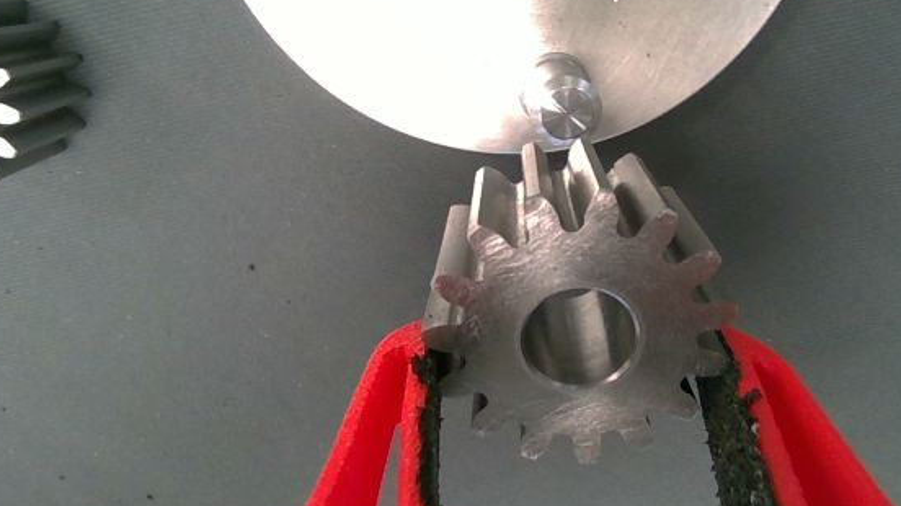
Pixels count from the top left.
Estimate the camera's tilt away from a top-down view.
Roughly 27 degrees.
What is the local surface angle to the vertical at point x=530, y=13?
Roughly 88 degrees.
